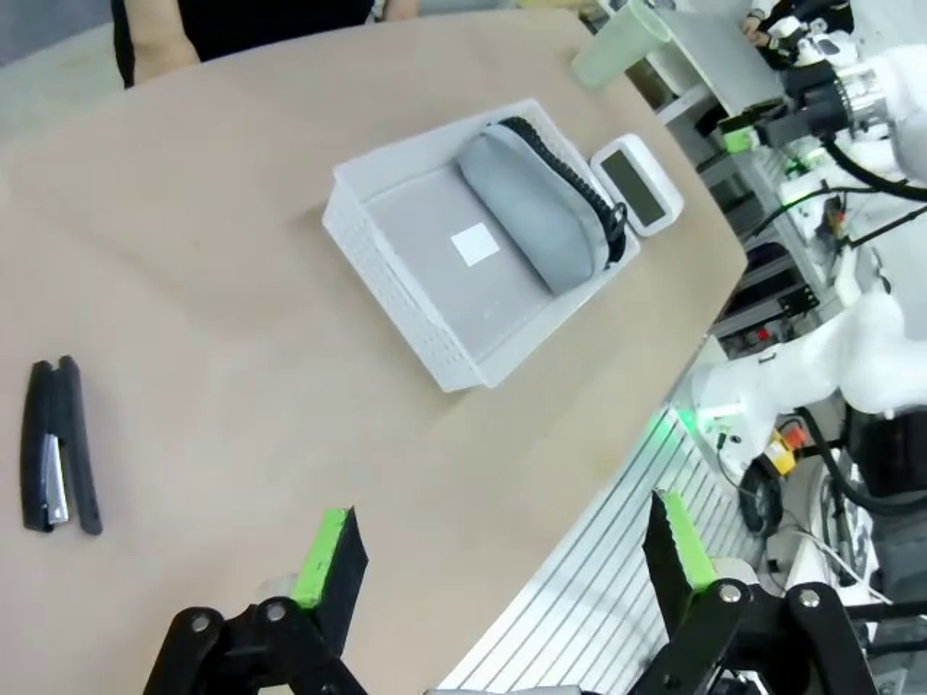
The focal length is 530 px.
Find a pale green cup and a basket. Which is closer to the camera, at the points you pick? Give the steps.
Pale green cup: pixel (635, 32), depth: about 63.7 cm
Basket: pixel (474, 319), depth: about 50.5 cm
Comparison: 50.5 < 63.7
Closer to the camera: basket
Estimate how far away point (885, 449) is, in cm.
190.4
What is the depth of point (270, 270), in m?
0.413
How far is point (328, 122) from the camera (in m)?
0.484
